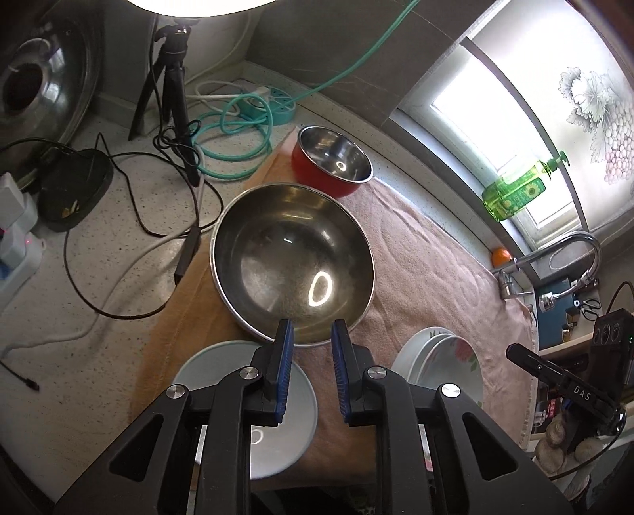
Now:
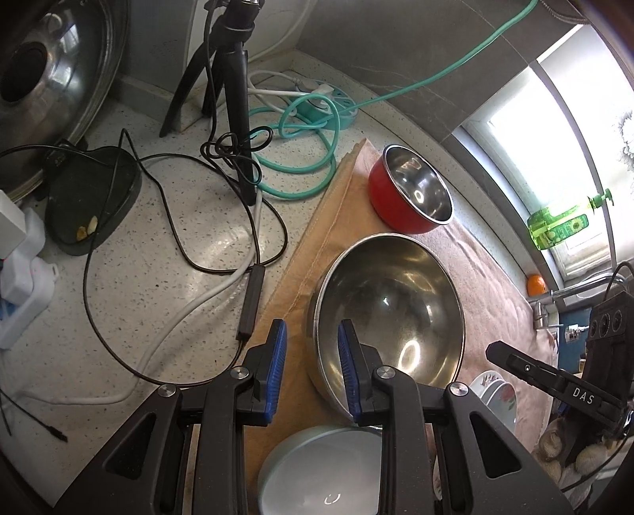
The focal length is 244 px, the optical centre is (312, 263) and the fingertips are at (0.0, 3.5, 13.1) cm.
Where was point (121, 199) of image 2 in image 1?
[96, 187]
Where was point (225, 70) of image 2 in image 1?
[169, 83]
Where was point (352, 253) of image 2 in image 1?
[247, 198]
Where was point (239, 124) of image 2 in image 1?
[181, 122]
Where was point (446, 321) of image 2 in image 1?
[357, 262]
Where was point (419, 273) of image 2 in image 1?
[323, 219]
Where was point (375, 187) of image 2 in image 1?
[296, 162]
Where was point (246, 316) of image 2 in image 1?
[181, 264]
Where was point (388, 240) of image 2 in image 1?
[285, 189]
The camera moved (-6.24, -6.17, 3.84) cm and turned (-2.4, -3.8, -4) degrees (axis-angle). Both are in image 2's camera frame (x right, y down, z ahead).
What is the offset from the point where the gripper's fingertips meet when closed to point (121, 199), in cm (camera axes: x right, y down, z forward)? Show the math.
Same point in image 1: (96, 187)
Lens distortion: too large to triangulate
Estimated depth ≈ 19.0 cm
Right of the camera ≈ -20.0 cm
Down from the camera ≈ -6.7 cm
Offset = (right, down, depth) - fingertips = (-20.0, -6.7, 19.0) - (0.0, 3.5, 13.1) = (-20.0, -10.2, 5.9) cm
Between the fingers? no
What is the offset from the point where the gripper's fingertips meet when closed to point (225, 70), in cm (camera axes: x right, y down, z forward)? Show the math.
Same point in image 1: (169, 83)
Lens distortion: too large to triangulate
Estimated depth ≈ 13.6 cm
Right of the camera ≈ -6.8 cm
Down from the camera ≈ -15.0 cm
Offset = (right, down, depth) - fingertips = (-6.8, -15.0, 13.6) - (0.0, 3.5, 13.1) = (-6.8, -18.5, 0.5) cm
Between the fingers? no
